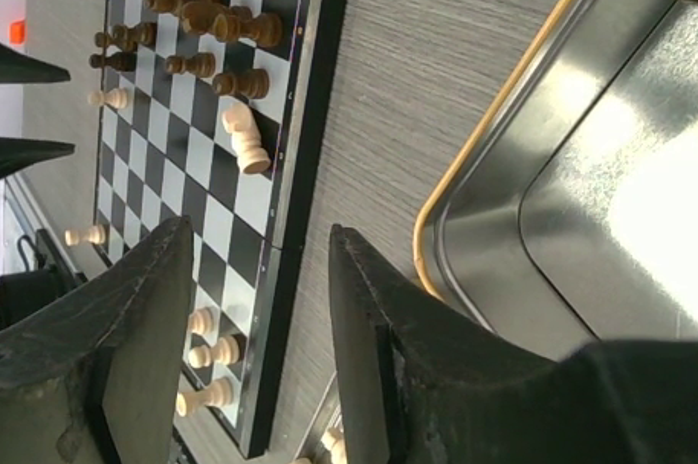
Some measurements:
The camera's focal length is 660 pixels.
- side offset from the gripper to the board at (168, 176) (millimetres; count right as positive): -66
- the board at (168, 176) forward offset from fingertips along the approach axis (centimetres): 19.5
